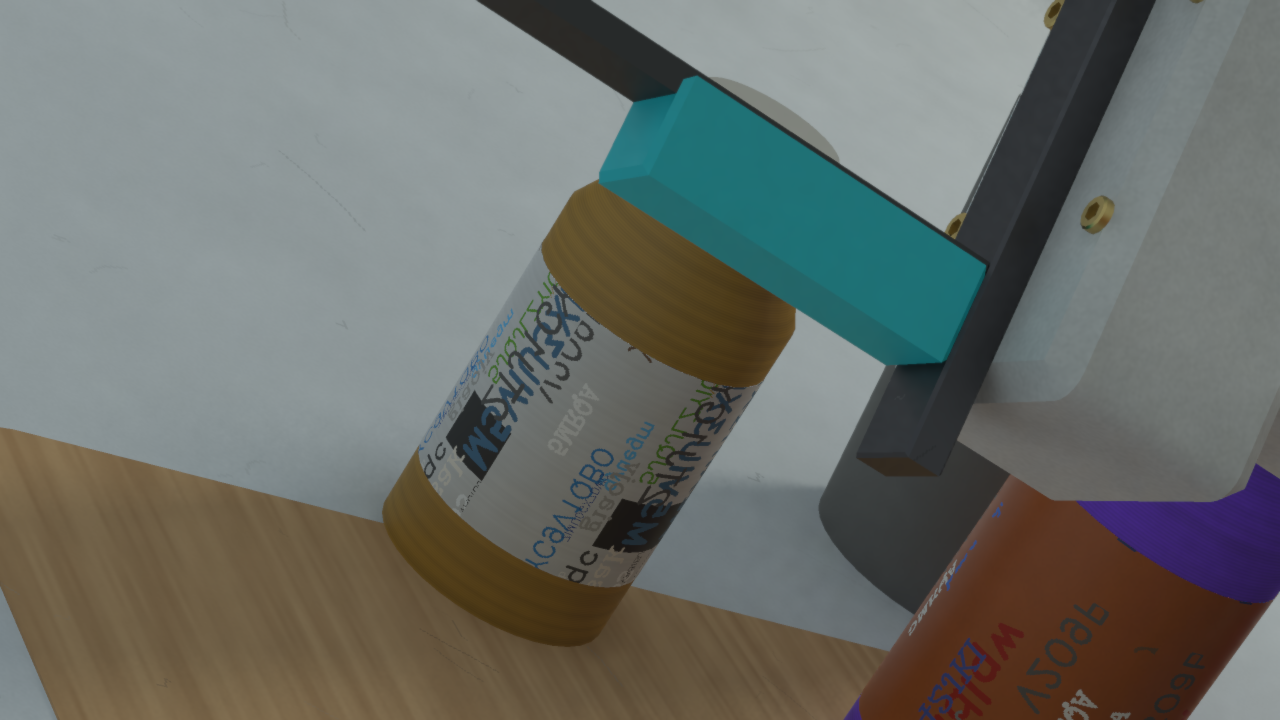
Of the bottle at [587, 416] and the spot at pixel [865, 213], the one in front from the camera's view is the spot at pixel [865, 213].
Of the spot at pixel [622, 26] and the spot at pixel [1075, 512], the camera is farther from the spot at pixel [1075, 512].
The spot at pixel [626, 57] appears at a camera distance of 437 millimetres.
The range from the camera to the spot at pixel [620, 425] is 676 millimetres.
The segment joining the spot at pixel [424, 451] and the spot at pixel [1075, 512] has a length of 126 millimetres.
